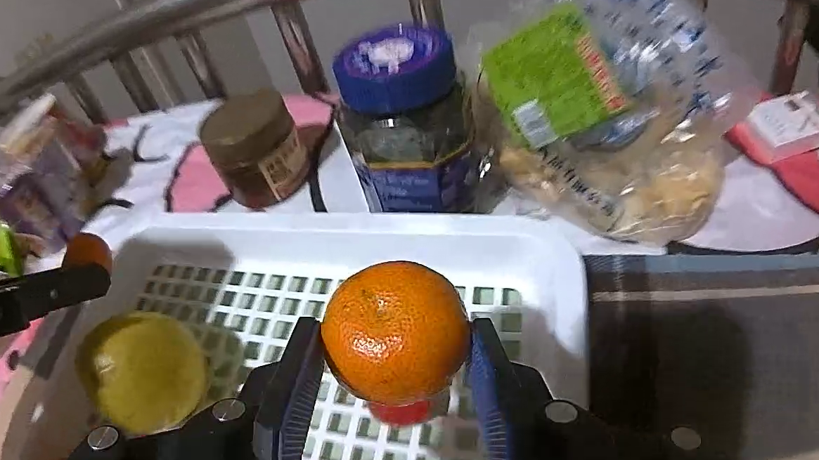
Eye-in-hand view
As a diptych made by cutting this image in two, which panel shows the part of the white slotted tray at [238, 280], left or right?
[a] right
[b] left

[b] left

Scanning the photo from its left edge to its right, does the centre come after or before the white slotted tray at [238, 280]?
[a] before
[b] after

[b] after

